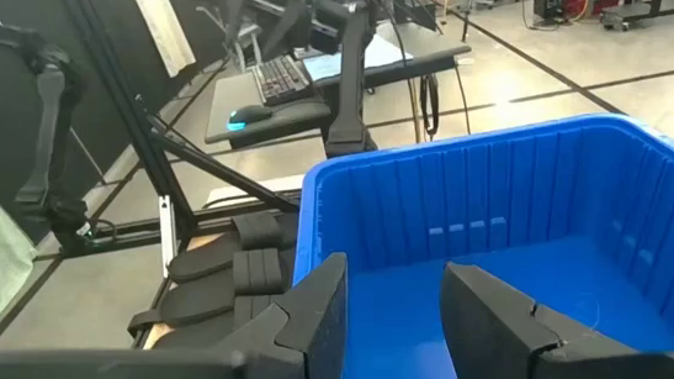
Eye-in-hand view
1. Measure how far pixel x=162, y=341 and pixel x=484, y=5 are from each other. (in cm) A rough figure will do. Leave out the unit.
609
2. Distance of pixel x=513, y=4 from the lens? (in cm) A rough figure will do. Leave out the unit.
537
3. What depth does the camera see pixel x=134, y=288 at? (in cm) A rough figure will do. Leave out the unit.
204
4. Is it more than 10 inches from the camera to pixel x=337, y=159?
Yes.
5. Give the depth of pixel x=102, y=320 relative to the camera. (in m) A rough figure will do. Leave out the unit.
1.88
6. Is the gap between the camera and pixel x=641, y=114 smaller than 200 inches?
Yes.
